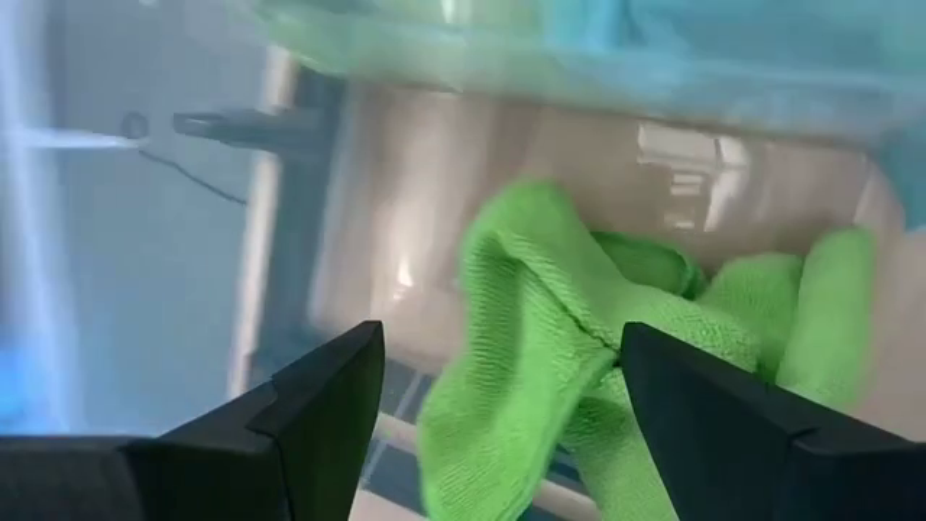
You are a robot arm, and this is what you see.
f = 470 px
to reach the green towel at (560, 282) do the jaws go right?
yes
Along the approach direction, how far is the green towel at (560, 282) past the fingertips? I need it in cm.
3.8 cm
